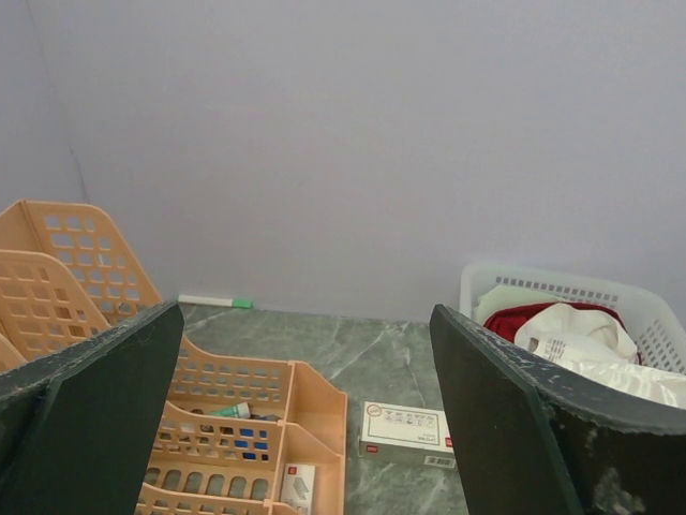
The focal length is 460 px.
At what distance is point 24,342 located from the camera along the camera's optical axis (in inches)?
15.86

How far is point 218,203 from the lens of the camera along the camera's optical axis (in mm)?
644

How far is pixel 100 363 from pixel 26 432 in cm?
2.4

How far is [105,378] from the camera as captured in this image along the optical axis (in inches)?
3.79

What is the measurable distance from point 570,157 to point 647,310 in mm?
232

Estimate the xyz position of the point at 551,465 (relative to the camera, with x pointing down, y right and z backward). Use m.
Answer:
(0.033, 0.033, -0.073)

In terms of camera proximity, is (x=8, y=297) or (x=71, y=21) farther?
(x=71, y=21)

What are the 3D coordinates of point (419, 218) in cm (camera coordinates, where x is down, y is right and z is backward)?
(-5.3, 10.3, -63.4)

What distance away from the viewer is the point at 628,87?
1.734 ft

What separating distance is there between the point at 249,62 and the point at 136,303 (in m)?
0.304

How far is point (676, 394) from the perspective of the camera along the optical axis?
1.560ft

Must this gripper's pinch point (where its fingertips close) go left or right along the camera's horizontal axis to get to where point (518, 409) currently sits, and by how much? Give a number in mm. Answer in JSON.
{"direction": "right", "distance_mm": 44}

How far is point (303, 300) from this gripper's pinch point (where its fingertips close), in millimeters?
577

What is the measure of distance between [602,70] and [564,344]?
0.311 metres

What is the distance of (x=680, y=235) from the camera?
621 mm

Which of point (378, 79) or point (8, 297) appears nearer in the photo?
point (8, 297)

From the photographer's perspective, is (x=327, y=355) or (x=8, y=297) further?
(x=327, y=355)

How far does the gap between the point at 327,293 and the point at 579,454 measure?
25.51 inches

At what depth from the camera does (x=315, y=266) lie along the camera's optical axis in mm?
687

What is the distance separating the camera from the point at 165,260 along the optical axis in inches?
27.61

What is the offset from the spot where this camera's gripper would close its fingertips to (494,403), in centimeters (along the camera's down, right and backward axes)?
(1.2, 4.4, 5.2)

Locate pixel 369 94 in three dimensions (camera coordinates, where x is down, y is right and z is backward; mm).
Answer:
(-193, 31, -552)

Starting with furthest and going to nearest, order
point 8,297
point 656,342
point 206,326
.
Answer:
1. point 206,326
2. point 656,342
3. point 8,297

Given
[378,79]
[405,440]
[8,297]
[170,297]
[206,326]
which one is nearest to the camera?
[8,297]

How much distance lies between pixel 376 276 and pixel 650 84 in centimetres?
40.0

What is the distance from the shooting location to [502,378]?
9.2cm

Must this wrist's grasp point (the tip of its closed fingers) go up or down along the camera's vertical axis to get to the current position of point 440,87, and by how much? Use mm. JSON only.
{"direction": "up", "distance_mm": 216}
